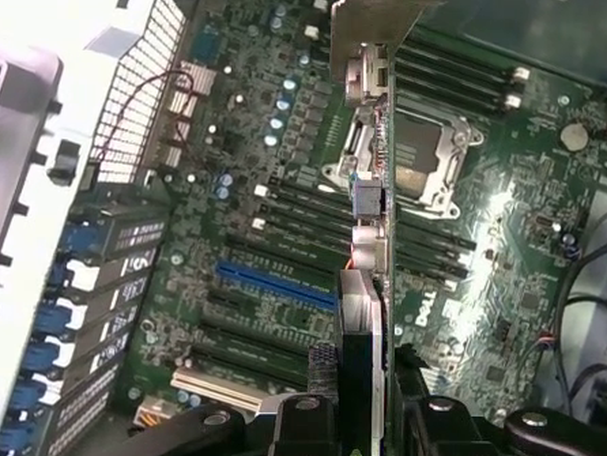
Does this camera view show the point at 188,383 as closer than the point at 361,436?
No

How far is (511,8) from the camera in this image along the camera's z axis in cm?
29.8

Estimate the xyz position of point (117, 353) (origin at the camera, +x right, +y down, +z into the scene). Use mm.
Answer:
(-125, 84, 373)

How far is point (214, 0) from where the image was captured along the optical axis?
0.34 m

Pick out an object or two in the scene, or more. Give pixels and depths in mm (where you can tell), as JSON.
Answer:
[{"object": "motherboard", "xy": [502, 221], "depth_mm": 377}, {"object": "gpu", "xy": [366, 275]}]

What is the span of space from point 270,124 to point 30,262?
0.622 ft

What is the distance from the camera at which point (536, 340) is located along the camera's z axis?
371 mm

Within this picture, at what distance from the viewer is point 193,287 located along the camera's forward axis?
1.272 feet

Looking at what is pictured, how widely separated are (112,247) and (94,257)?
1.2 centimetres

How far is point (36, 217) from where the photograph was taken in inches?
9.30

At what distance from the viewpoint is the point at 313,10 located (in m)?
0.37

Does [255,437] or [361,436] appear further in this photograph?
[361,436]

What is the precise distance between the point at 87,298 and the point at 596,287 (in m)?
0.35

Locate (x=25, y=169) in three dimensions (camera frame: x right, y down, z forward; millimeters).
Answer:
(-205, -44, 405)

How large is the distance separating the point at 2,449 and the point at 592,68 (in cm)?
40.7

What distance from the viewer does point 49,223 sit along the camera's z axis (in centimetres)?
23.6

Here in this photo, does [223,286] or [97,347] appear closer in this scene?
[97,347]

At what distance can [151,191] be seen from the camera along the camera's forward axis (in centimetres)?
36.0
